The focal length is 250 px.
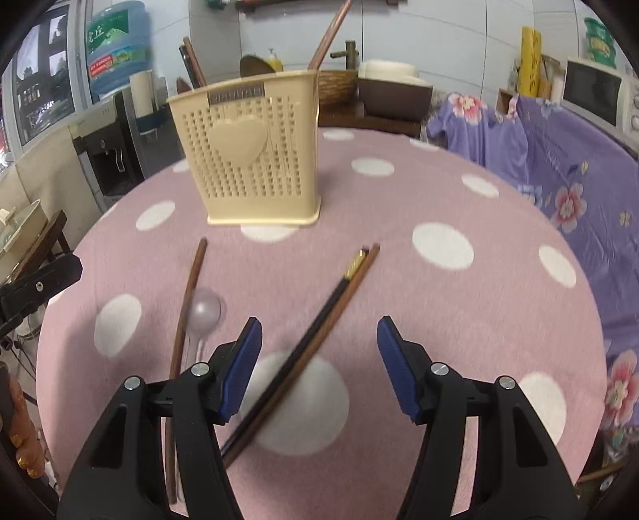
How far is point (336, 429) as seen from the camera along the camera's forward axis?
0.12m

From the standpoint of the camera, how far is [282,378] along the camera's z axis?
0.14 m

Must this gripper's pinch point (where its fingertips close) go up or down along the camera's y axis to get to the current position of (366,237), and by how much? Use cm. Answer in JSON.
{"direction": "up", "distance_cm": 5.8}

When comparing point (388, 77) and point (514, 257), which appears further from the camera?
point (388, 77)

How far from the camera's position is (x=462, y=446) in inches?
1.59

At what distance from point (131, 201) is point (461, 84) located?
1.32m

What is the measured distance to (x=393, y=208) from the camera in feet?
0.91

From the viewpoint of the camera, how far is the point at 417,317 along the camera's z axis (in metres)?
0.17

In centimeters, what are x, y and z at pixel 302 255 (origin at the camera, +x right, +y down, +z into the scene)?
(-1.5, -0.3, 22.6)

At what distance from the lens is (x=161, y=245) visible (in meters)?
0.25

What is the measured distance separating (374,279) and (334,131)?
1.465 ft

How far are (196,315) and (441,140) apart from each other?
0.76 metres

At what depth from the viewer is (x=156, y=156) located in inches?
29.82

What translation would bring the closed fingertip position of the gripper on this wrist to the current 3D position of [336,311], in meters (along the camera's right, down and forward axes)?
(0.012, 0.002, 0.048)

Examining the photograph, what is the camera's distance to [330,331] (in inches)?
6.67

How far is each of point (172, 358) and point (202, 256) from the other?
11.1 centimetres

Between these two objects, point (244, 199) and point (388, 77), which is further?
point (388, 77)

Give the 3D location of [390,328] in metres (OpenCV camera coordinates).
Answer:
(0.032, 0.031, 0.103)

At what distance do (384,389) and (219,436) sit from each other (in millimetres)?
109

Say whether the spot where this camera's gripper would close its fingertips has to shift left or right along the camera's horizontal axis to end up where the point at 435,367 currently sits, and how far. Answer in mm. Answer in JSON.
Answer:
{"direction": "right", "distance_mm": 40}

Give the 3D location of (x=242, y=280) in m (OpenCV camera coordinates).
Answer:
(-0.067, 0.019, 0.207)

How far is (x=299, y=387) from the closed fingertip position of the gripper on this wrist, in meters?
0.05

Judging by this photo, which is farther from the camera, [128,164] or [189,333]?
[128,164]

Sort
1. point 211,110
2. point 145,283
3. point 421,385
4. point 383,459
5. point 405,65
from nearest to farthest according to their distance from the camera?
point 421,385, point 383,459, point 211,110, point 145,283, point 405,65

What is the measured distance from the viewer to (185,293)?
7.55 inches

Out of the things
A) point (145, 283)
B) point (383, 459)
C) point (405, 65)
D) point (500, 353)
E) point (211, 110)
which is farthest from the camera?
point (405, 65)
